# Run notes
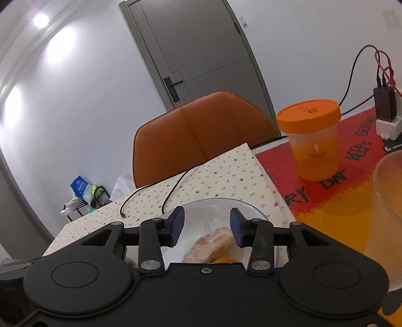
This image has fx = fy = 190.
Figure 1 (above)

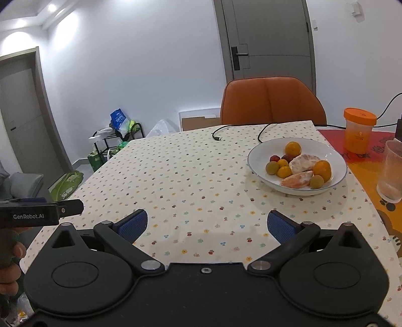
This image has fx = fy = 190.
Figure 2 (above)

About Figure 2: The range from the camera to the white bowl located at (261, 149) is 41.1 centimeters.
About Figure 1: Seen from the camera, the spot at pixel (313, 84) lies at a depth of 81.8 centimeters.
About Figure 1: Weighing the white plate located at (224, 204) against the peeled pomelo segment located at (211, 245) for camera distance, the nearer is the peeled pomelo segment.
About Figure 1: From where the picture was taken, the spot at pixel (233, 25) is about 128.5 centimeters away.
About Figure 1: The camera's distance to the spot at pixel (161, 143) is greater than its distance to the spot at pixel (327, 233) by 41.3 centimeters.
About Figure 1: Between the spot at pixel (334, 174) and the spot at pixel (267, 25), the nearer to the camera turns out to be the spot at pixel (334, 174).
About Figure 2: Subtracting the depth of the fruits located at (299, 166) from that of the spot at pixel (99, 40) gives 118.5 centimeters.
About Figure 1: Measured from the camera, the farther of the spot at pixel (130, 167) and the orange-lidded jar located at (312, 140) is the spot at pixel (130, 167).
